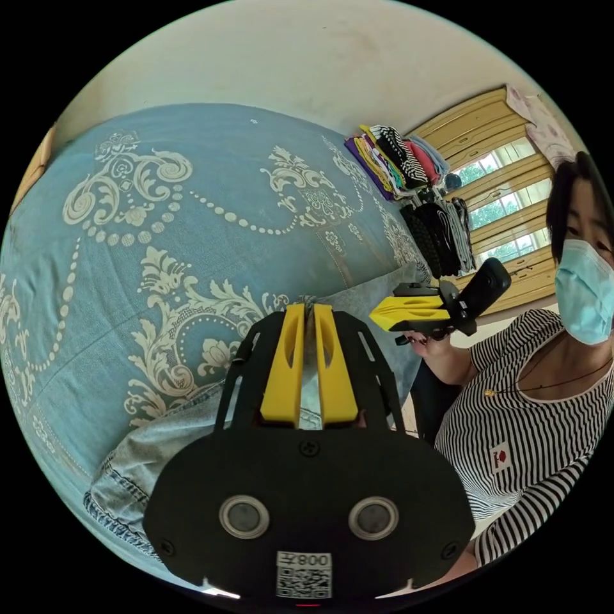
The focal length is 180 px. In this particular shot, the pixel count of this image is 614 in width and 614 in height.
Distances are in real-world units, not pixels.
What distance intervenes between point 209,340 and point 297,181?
0.419m

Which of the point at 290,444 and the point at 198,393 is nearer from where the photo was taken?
the point at 290,444

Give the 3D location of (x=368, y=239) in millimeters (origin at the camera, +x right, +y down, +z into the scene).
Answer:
(177, -226, 510)

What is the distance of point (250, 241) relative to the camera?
275 mm

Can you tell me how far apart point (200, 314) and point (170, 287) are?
5.5 centimetres

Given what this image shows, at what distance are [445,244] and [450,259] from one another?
92 millimetres

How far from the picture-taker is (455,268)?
79.3 cm

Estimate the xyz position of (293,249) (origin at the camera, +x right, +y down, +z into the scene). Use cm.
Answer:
(-3.3, -12.0, 32.5)

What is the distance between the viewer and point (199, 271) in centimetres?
21.7

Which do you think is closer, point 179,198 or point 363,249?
point 179,198

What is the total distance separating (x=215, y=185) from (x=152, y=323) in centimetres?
25.8

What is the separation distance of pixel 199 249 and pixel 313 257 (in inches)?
8.30

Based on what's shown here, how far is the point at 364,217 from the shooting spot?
538mm

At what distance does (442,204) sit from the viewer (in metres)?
0.676

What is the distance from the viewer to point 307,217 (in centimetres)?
37.1

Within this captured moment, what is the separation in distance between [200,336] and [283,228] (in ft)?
0.794

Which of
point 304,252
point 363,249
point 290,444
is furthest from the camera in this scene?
point 363,249

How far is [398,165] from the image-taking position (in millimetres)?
638

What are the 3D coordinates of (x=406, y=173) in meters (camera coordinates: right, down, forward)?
(0.457, -0.670, 0.630)

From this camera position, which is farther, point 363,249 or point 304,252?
point 363,249

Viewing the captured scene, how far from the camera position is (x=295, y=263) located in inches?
12.63

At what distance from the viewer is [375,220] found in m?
0.587

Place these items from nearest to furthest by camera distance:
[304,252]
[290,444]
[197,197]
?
[290,444]
[197,197]
[304,252]
